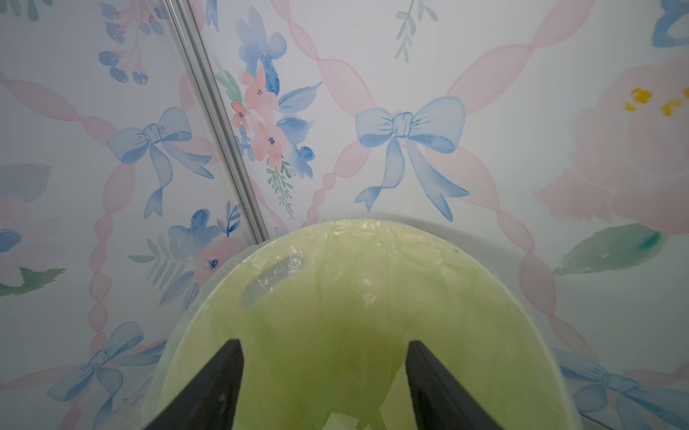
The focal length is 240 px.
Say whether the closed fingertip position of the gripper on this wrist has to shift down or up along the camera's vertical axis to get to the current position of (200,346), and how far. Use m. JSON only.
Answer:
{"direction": "down", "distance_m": 0.051}

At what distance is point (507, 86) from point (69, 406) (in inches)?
31.83

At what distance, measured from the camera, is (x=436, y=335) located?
28.3 centimetres

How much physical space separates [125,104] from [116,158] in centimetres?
8.6

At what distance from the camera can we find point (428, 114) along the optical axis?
0.301 m

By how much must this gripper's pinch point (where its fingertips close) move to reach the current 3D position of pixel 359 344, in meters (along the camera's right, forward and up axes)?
(0.040, 0.232, -0.113)

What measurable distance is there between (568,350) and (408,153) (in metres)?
0.337

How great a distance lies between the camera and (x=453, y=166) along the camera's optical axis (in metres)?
0.312

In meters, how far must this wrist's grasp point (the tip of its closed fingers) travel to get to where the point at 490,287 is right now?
0.166

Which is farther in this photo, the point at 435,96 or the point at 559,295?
the point at 559,295

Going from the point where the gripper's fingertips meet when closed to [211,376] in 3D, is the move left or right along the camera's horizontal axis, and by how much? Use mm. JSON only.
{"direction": "left", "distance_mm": 36}

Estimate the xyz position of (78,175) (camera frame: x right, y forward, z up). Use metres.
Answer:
(-0.395, 0.379, 0.059)

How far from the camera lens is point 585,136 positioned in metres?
0.229

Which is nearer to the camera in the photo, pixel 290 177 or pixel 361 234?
pixel 361 234

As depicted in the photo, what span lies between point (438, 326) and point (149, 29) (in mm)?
617

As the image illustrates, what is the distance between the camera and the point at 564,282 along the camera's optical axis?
297 millimetres

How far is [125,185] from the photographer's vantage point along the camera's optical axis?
429mm

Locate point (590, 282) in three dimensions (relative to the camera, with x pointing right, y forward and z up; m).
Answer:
(0.306, 0.281, -0.073)

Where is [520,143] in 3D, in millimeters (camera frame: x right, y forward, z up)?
(207, 260, 72)

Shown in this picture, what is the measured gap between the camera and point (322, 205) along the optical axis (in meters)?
0.492

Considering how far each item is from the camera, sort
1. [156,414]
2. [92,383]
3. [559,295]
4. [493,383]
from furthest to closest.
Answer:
[92,383]
[559,295]
[493,383]
[156,414]

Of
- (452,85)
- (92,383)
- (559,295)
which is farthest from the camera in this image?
(92,383)

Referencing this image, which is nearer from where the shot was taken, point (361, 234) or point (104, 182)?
point (361, 234)

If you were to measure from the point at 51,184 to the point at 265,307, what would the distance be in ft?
1.237

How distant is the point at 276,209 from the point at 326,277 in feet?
1.099

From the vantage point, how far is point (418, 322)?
0.978 ft

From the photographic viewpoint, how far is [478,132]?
0.914 feet
